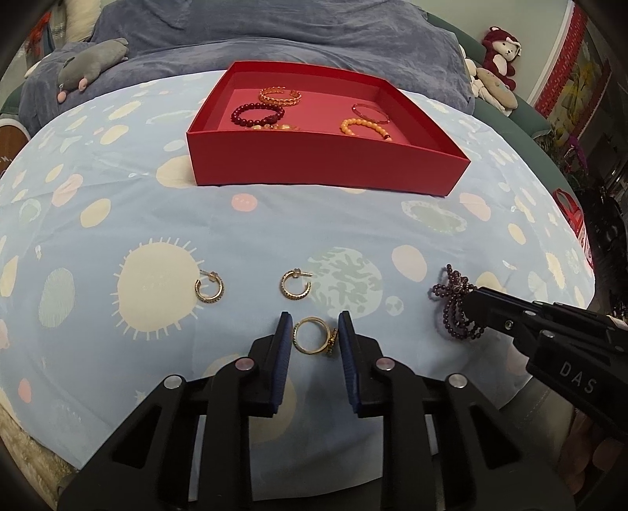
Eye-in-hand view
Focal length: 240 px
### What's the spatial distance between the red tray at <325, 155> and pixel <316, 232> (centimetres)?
About 5.7 cm

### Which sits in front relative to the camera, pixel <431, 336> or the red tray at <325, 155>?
Pixel <431, 336>

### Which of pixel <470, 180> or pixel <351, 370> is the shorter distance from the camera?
Pixel <351, 370>

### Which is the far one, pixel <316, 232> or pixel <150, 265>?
Pixel <316, 232>

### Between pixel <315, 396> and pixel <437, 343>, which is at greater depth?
Pixel <437, 343>

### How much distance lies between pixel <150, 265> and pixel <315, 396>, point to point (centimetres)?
About 12.5 cm

